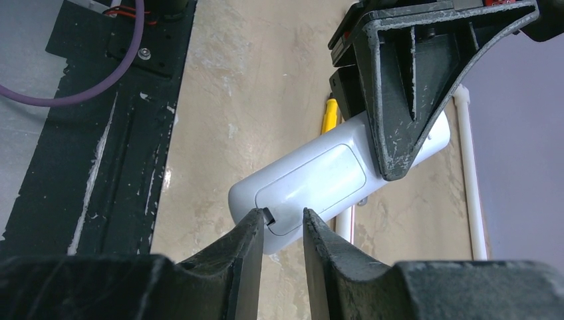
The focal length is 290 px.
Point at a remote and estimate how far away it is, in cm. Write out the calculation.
Position in the image: (312, 181)
Edges: (291, 153), (330, 219)
Span in the image = sqrt((330 - 291)^2 + (219 - 153)^2) = 77 px
Physical span: about 4.2 cm
Depth = focal length * physical span / span in the image = 290 * 4.2 / 77 = 15.8 cm
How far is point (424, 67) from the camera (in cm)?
15.8
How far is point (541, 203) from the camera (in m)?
0.607
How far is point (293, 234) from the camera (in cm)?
15.2
